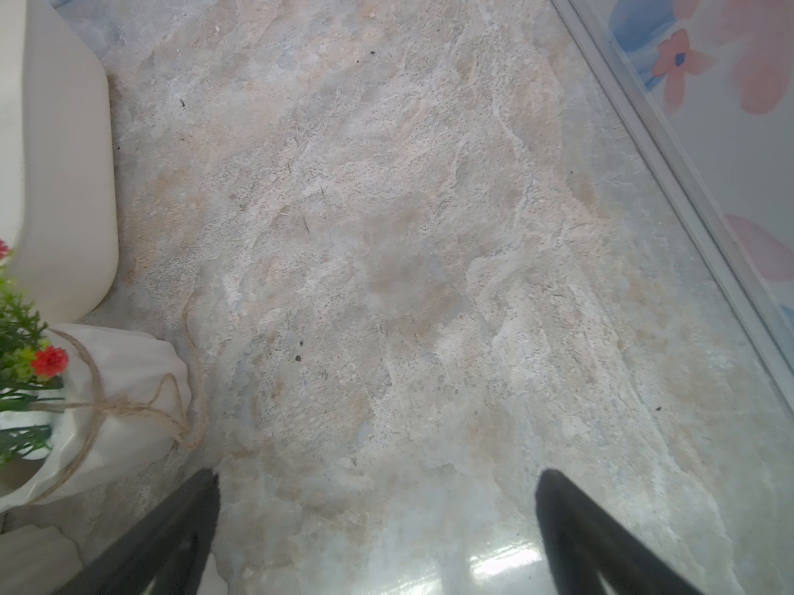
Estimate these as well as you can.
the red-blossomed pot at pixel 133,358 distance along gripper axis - 11 cm
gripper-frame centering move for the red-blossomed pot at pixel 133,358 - 16 cm to the left, 4 cm down
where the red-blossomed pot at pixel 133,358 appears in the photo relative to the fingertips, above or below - above
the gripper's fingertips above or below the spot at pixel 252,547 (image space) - above
